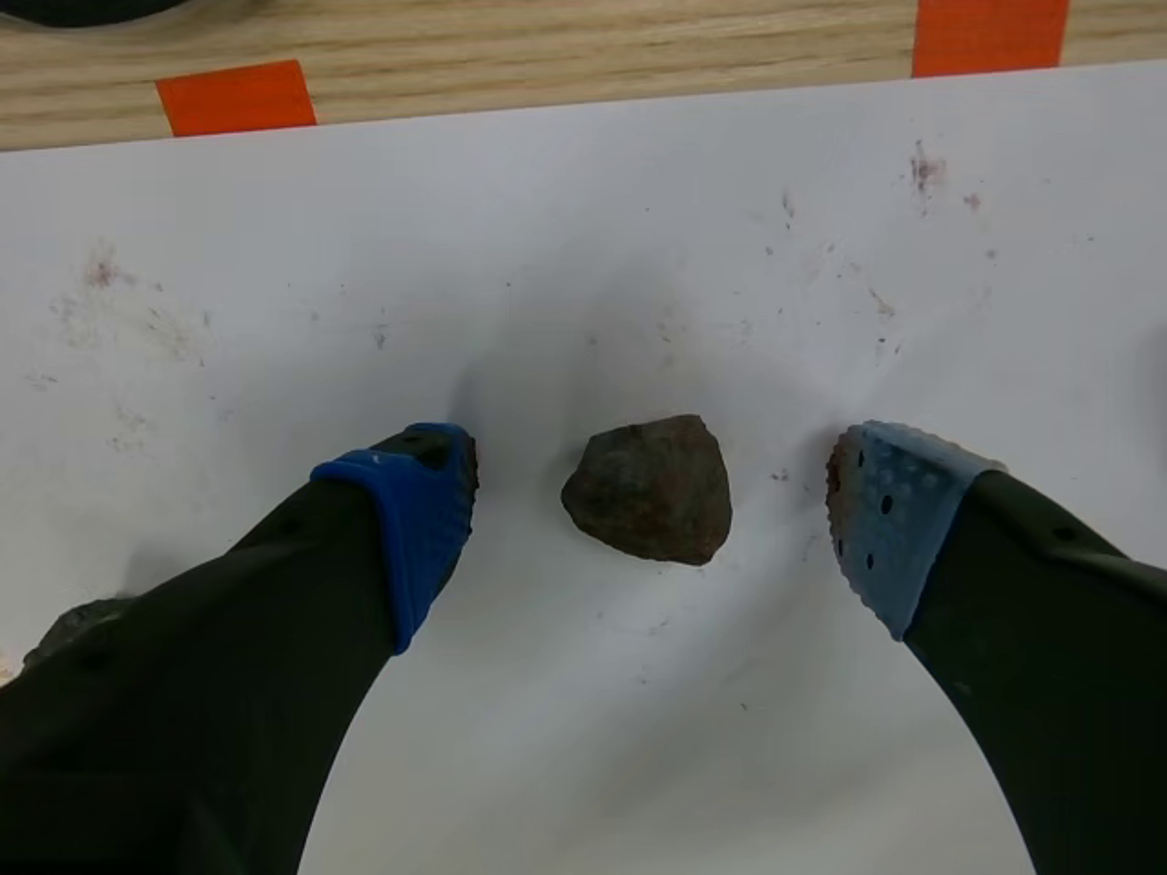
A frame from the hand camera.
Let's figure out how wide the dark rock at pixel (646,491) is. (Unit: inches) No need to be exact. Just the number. 1
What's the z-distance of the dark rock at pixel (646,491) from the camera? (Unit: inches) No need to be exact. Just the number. 4
